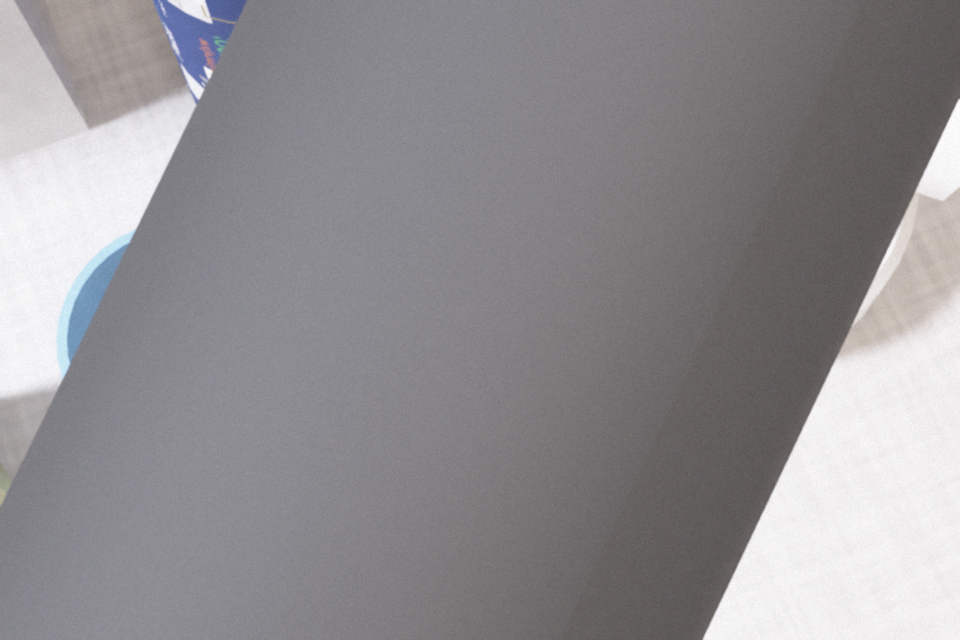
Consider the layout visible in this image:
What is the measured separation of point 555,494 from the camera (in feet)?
0.474

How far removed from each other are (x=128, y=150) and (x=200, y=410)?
16.84 inches

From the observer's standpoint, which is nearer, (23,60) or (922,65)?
(922,65)

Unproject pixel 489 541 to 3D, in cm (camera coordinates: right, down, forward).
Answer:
(0.1, 2.0, 14.3)

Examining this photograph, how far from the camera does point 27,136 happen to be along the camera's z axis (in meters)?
0.548

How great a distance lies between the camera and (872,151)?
156mm

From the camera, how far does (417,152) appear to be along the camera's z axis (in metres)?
0.143

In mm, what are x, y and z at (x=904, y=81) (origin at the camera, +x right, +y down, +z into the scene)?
(42, -24, 156)

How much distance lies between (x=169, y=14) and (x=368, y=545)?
0.359m

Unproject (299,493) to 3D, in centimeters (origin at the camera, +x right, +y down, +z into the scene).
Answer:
(-1.6, 1.6, 14.2)

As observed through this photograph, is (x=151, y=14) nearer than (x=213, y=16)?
No

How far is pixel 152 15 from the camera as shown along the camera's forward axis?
574 mm

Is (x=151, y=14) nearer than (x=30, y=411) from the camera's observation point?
No

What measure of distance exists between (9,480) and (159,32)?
0.171 meters

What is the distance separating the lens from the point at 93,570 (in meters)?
0.148

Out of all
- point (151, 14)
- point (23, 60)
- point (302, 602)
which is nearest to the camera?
point (302, 602)

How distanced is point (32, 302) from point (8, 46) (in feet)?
0.305

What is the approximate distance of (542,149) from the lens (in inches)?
5.60

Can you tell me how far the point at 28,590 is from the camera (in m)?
0.151

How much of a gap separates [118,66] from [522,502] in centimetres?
45.8

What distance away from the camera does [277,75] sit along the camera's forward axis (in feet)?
0.502

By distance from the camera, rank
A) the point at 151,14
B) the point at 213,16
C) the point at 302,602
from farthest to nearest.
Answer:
the point at 151,14, the point at 213,16, the point at 302,602

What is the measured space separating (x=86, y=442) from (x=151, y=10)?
1.463 feet
